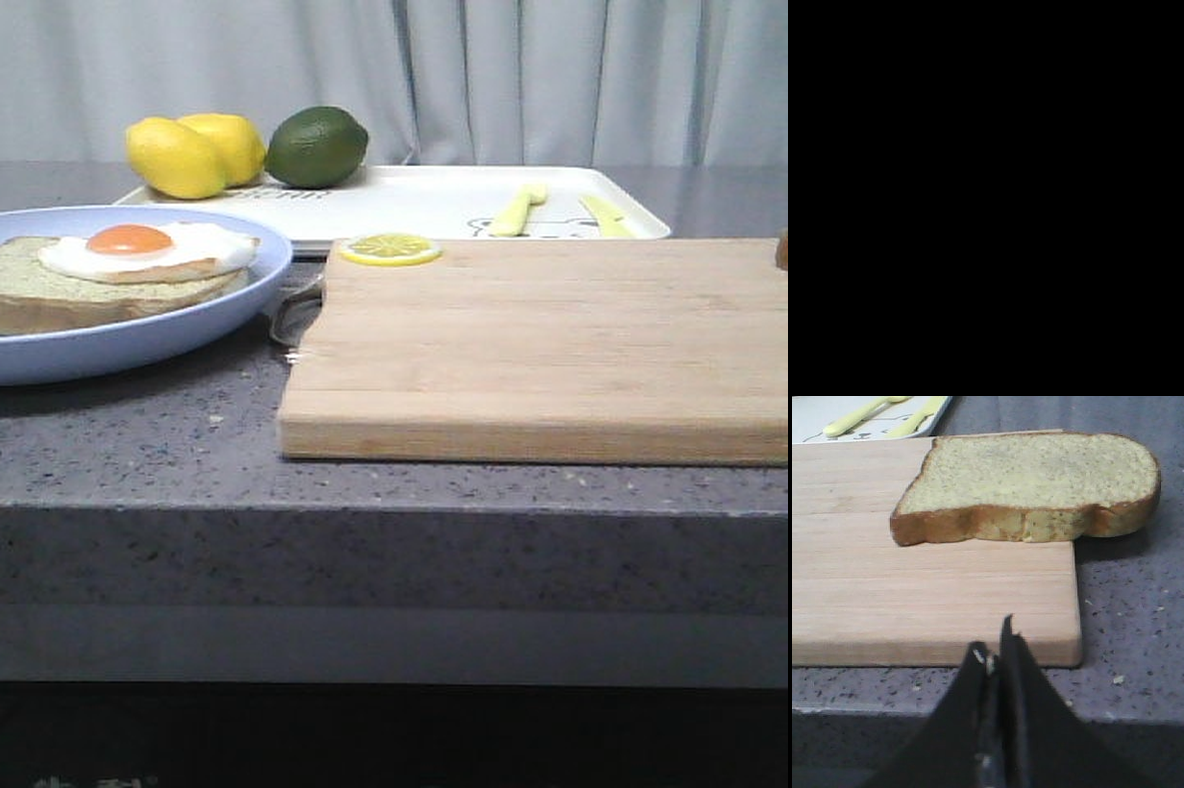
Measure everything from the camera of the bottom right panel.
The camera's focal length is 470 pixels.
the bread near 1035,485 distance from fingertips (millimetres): 157
